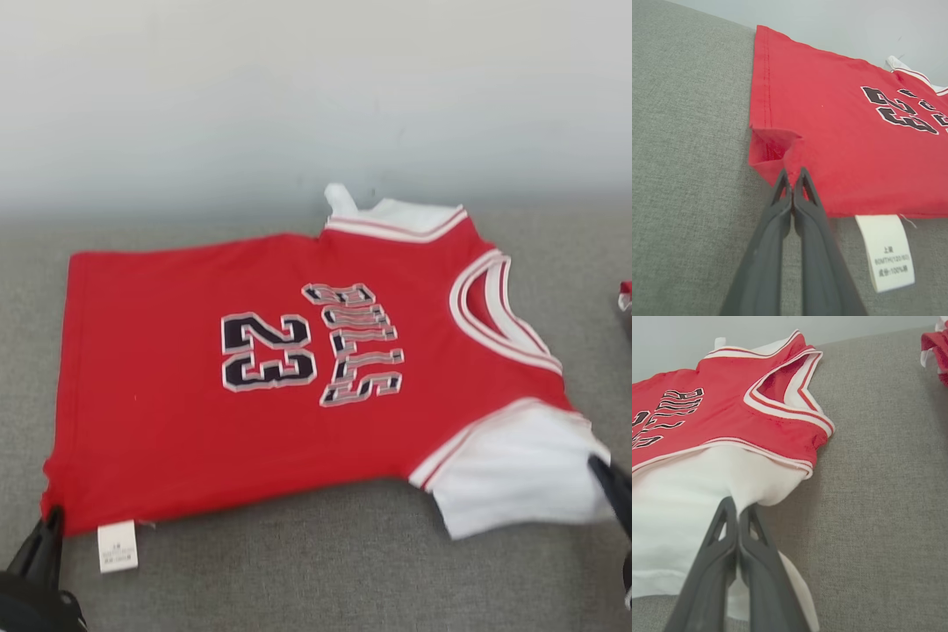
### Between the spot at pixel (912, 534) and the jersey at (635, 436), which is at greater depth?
the jersey at (635, 436)

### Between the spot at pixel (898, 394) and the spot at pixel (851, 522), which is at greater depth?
the spot at pixel (898, 394)

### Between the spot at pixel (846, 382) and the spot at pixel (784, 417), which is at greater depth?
the spot at pixel (846, 382)

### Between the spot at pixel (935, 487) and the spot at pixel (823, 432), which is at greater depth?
the spot at pixel (823, 432)

